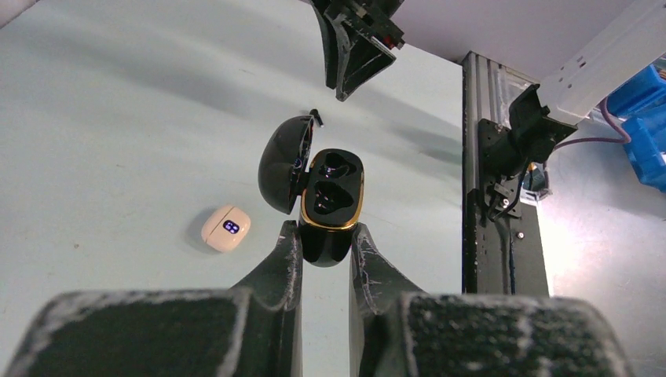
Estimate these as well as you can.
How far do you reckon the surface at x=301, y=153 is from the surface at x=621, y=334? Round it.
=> 61 centimetres
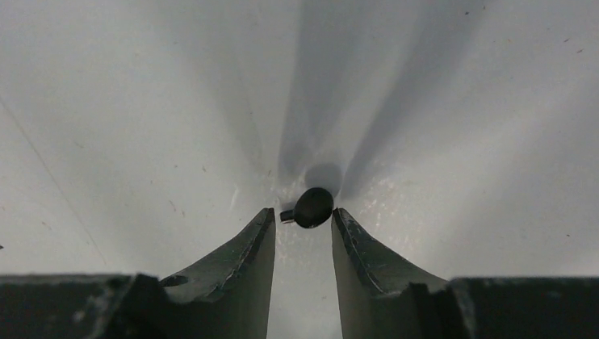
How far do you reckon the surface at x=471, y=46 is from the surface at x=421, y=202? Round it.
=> 7 centimetres
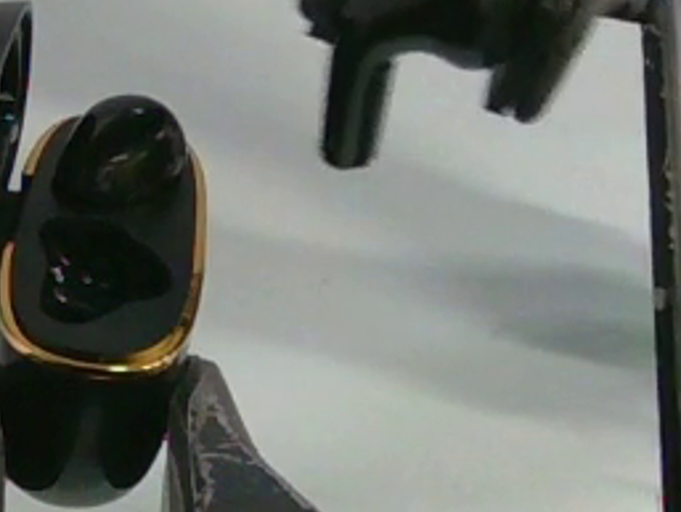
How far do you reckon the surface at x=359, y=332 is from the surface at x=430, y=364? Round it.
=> 4 centimetres
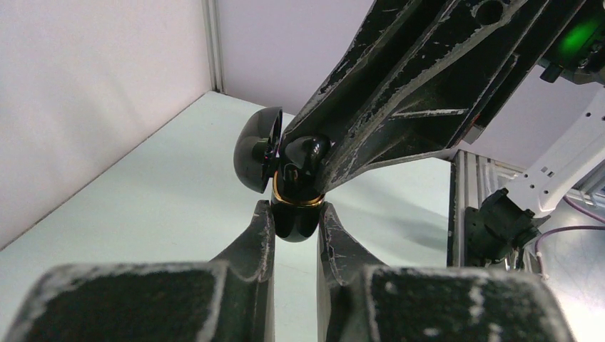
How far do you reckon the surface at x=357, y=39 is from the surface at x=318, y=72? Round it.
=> 74 centimetres
